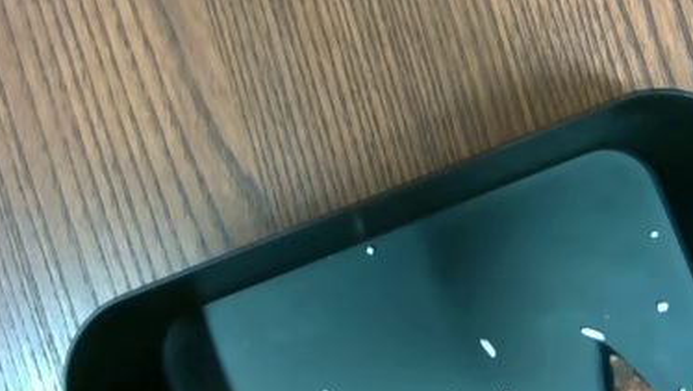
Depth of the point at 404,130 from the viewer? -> approx. 193 mm
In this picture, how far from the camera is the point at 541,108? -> approx. 188 mm
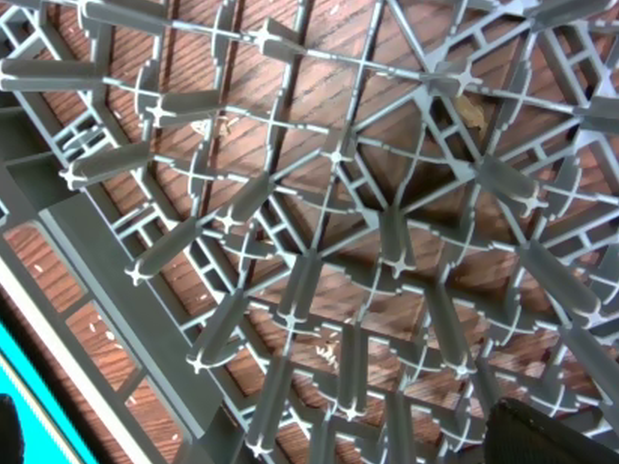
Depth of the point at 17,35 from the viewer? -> approx. 269 mm
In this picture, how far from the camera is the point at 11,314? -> approx. 342 mm
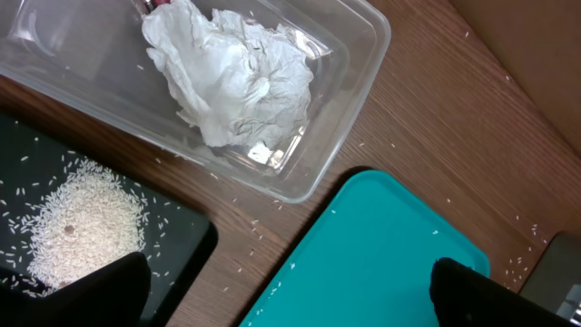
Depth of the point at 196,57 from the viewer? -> approx. 290 mm
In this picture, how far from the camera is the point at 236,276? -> approx. 371 mm
